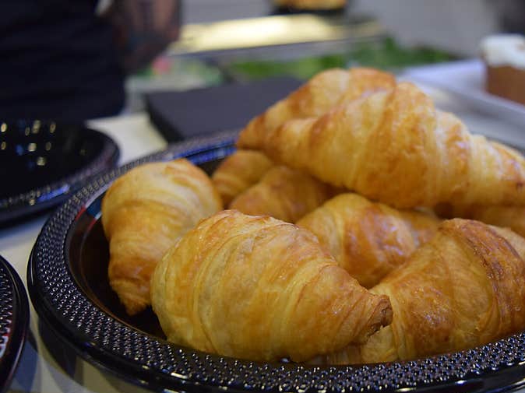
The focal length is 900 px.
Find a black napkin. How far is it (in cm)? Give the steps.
Pixel: (213, 106)
Edge pixels: (151, 120), (301, 84)
Span in the image = √((301 − 151)² + (120 − 84)²) = 154 px
True span ≈ 10.7 cm
Depth = focal length × true span ÷ span in the image = 900 × 10.7 ÷ 154 = 62.5 cm
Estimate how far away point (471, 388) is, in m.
0.31
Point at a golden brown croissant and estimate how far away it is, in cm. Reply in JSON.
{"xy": [404, 155], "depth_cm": 39.6}
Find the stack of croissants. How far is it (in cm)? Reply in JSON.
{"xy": [339, 233], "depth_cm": 38.9}
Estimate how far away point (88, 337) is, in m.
0.33
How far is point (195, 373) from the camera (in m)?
0.32
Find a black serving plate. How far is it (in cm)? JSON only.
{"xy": [346, 390], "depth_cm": 31.0}
